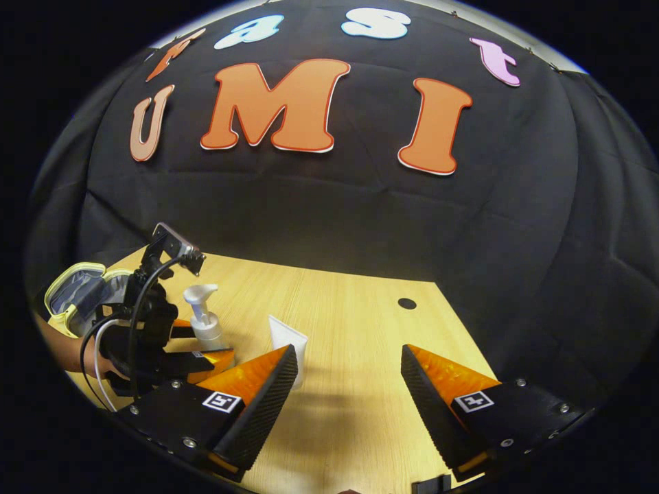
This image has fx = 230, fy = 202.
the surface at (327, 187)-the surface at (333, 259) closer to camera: the surface at (327, 187)
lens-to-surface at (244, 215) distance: 597 millimeters
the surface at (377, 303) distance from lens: 516 millimeters
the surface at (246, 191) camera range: 554 millimeters
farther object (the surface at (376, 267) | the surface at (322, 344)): the surface at (376, 267)
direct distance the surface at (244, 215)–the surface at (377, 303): 456 millimeters
